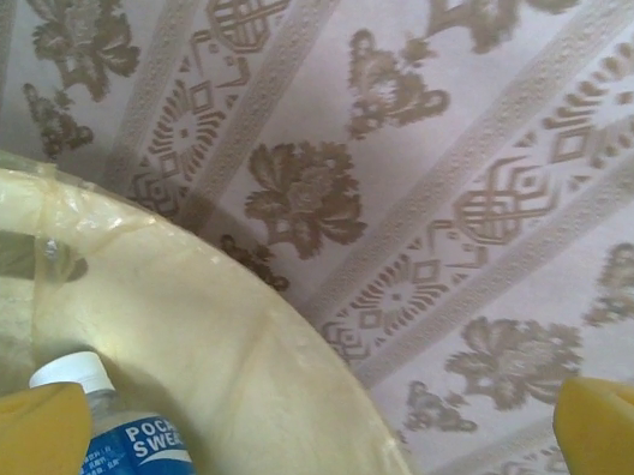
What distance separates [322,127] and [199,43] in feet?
0.226

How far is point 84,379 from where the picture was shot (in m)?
0.211

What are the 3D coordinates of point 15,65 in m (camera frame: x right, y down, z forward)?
(-0.169, -0.097, 0.257)

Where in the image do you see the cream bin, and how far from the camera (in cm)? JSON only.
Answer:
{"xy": [225, 338], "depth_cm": 19.0}

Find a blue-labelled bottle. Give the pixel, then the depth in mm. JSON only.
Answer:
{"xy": [129, 458], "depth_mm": 187}

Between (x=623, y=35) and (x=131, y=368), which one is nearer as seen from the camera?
(x=623, y=35)

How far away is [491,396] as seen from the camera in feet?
0.863

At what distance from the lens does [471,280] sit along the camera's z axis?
0.230 metres

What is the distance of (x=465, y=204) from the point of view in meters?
0.211

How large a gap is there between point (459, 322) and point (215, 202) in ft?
0.480

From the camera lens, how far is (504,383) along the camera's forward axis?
0.837ft

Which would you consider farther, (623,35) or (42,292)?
(42,292)

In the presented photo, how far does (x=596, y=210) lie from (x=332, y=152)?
0.379ft

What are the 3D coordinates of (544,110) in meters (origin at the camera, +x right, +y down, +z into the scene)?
(0.088, -0.049, 0.180)

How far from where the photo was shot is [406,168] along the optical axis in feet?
0.695

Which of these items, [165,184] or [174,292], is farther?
[165,184]

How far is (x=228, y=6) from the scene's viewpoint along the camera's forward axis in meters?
0.200

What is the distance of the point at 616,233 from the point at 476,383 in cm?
11.3

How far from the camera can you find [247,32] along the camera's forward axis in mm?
204
